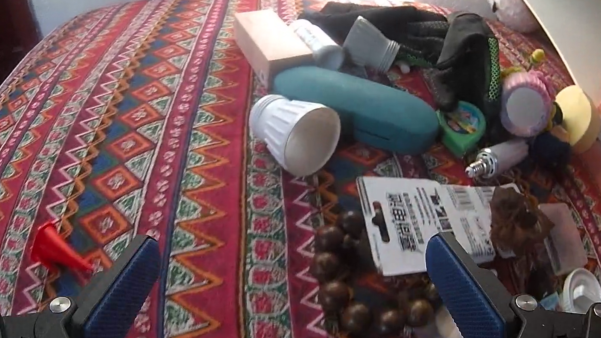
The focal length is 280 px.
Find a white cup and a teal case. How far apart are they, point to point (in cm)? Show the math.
White cup: at (301, 132), depth ≈ 20.6 cm
Teal case: at (384, 117), depth ≈ 23.9 cm
Difference in the image plane ≈ 7.6 cm
Depth difference = 23.9 − 20.6 = 3.3 cm
Straight-line distance = √(difference in the image plane² + depth difference²) = √(7.6² + 3.3²) = 8.3 cm
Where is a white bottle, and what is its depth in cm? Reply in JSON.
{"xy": [329, 56], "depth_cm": 30.8}
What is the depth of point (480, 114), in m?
0.250
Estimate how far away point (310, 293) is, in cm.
16.2
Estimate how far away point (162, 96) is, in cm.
28.9
